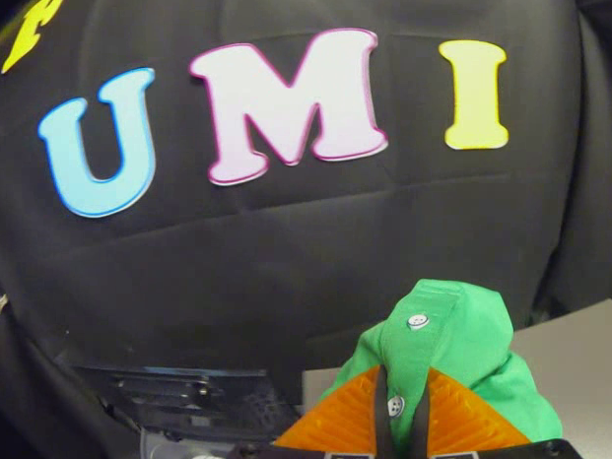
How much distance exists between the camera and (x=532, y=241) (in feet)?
2.457

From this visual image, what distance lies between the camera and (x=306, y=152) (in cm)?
63.5

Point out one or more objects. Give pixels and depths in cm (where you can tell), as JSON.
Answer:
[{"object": "green shirt", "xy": [458, 350], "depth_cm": 13.2}, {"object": "washing machine", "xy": [188, 421]}]

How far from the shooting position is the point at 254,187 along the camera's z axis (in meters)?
0.653

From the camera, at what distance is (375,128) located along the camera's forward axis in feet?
2.051

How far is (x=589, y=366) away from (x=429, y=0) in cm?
80.3

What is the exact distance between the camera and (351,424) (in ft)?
0.303

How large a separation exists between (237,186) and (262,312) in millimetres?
346

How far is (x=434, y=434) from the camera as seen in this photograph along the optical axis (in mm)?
78

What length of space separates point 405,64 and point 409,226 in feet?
1.367

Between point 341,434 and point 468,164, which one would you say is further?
point 468,164

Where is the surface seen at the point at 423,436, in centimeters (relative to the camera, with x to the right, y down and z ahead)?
(3.1, 7.6, 7.8)

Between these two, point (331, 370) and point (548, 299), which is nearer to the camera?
point (331, 370)

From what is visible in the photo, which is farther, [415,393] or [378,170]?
[378,170]

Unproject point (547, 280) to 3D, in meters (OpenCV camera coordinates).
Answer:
(0.775, 0.197, 0.829)

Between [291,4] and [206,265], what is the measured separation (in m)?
0.651

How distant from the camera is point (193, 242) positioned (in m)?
0.683

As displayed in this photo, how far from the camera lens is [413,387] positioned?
0.370 ft
